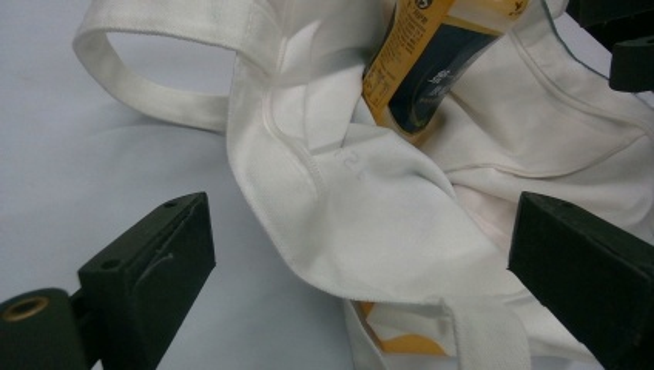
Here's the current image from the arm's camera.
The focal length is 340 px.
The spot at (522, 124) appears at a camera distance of two hundred forty-six millimetres.
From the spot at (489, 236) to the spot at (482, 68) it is one hundred twenty-four millimetres.
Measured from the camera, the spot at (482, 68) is two hundred thirty-seven millimetres away.
